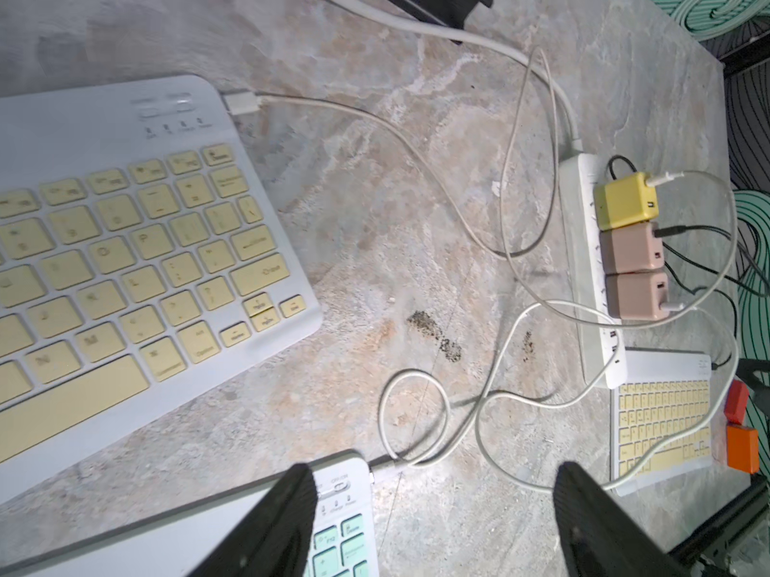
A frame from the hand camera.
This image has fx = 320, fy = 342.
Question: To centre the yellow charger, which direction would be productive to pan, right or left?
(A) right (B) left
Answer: A

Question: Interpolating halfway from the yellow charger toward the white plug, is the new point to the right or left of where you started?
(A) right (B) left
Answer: B

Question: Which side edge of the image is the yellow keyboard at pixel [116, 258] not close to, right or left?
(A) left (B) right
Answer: B

